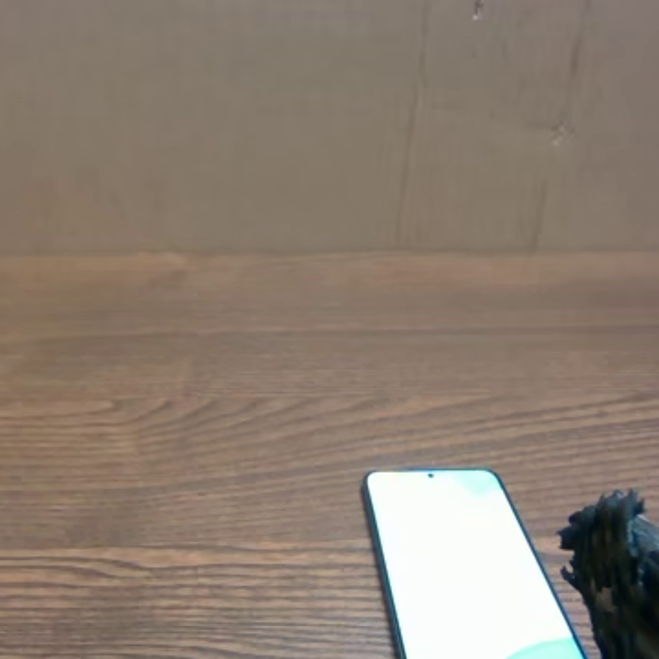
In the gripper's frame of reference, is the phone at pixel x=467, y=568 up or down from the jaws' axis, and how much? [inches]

It's 5.9in down in the gripper's frame.

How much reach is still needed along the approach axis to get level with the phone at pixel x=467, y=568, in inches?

Around 5.1in forward.

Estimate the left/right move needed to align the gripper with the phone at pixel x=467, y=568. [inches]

3.9in right or so.

